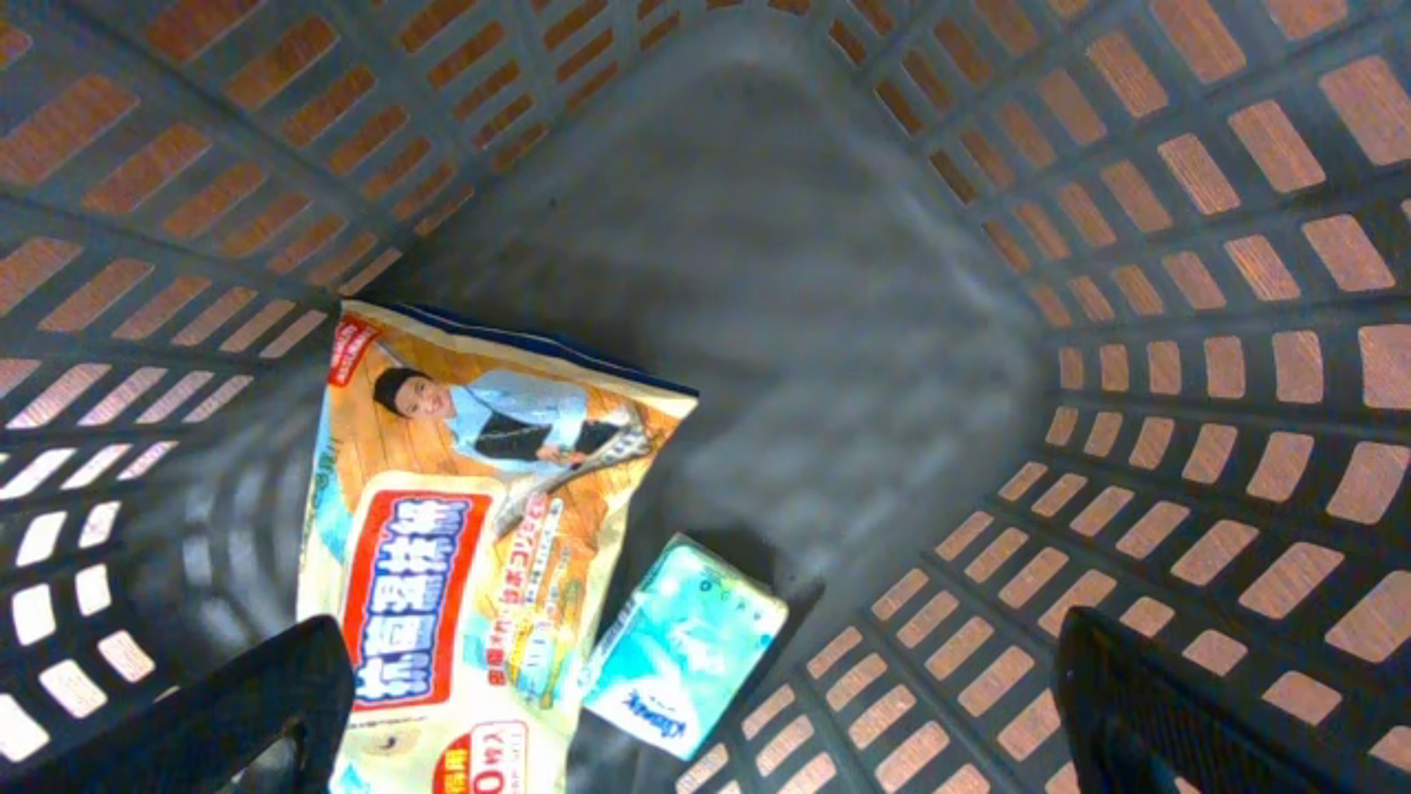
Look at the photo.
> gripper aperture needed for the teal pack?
Around 5.5 centimetres
